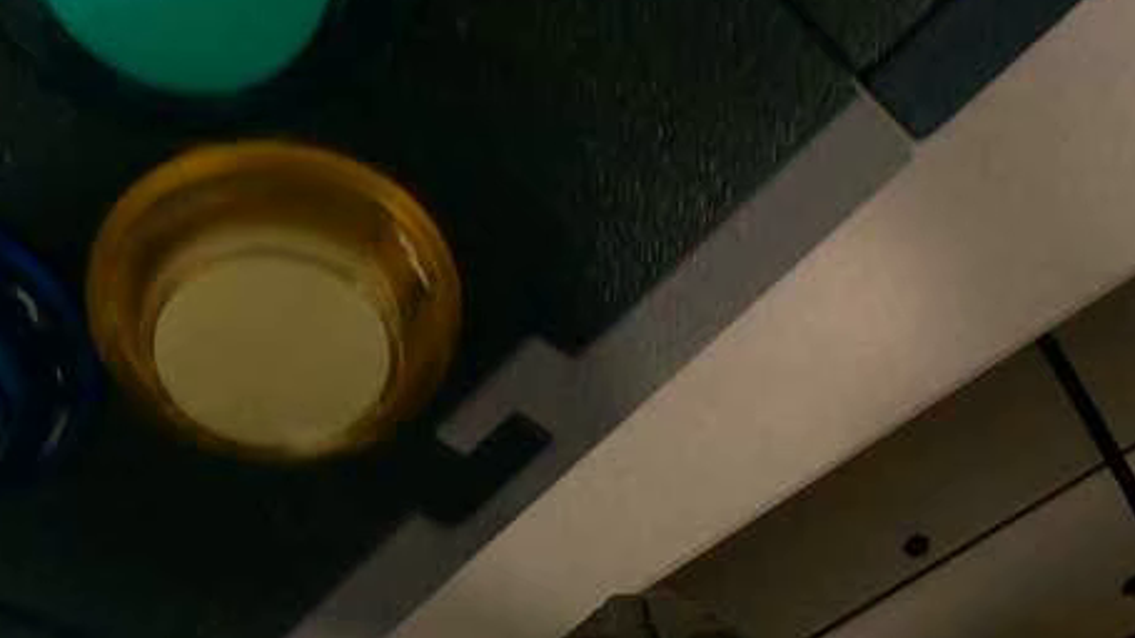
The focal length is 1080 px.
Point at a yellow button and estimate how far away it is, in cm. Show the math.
Position in the image: (270, 290)
Edge pixels: (90, 270), (454, 330)
Apparent span = sqrt((454 - 90)^2 + (330 - 270)^2) = 369 px
Physical span ≈ 3.1 cm
Depth = focal length * physical span / apparent span = 1080 * 3.1 / 369 = 9.1 cm
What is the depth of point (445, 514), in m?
0.116
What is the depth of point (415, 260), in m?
0.093
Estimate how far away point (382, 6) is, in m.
0.080
